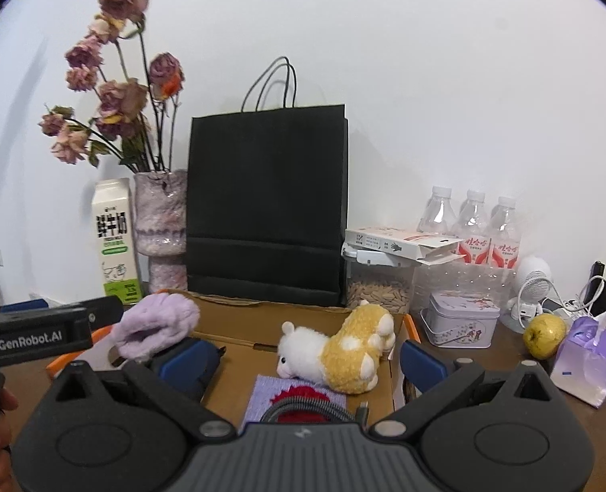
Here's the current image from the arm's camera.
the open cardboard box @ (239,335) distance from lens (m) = 0.383
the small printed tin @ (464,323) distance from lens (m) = 0.367
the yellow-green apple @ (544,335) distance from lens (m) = 0.302
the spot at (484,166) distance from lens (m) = 0.438
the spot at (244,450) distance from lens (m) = 0.046
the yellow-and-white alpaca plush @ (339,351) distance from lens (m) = 0.277
